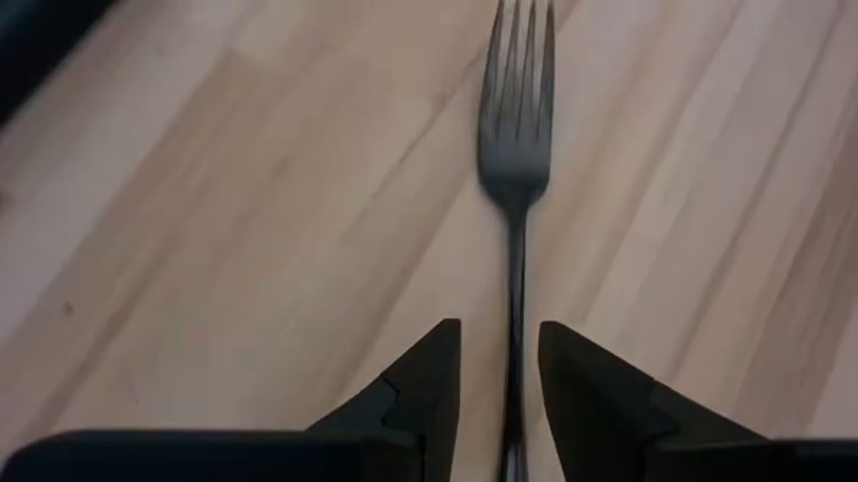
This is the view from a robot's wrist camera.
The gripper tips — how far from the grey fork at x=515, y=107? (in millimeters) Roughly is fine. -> About 85 mm.
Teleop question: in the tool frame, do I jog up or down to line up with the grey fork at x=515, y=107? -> Up.
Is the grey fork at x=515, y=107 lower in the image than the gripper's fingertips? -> No.
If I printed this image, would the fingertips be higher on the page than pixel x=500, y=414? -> Yes.
